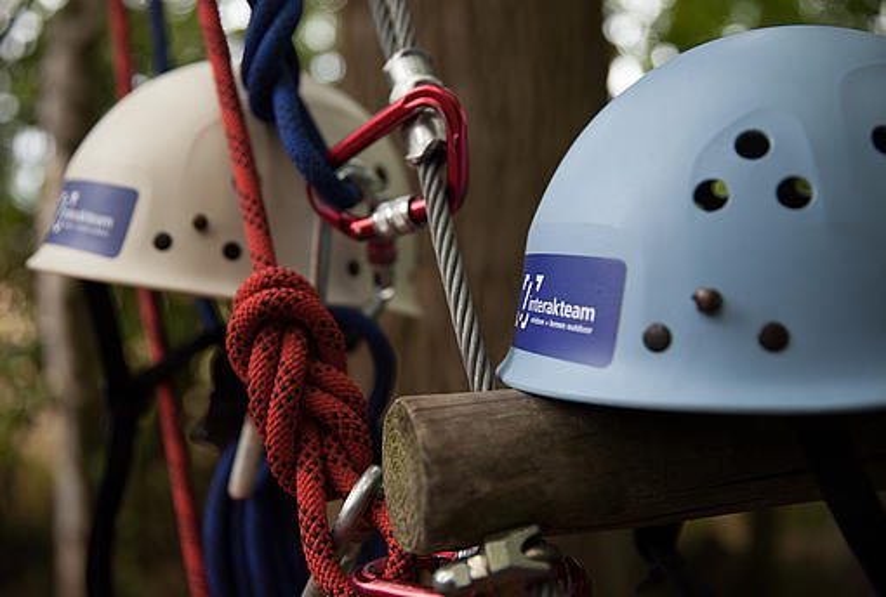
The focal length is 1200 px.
### What depth does the camera see the interakteam logo sticker @ (570,308) at? Answer in inches. Tell me briefly.
The camera sees the interakteam logo sticker @ (570,308) at a depth of 23.3 inches.

### Am I right that the red carabiner @ (384,129) is wider than 1.5 inches? Reply YES or NO.
YES

### How wide is the braided steel cable @ (454,275), for grasping purposes? Answer in inches. Tell me briefly.
From the image, the width of the braided steel cable @ (454,275) is estimated at 0.5 inches.

### Need the red carabiner @ (384,129)'s length. Answer in inches. Tell me briefly.
The physical length of the red carabiner @ (384,129) comes to roughly 3.9 inches.

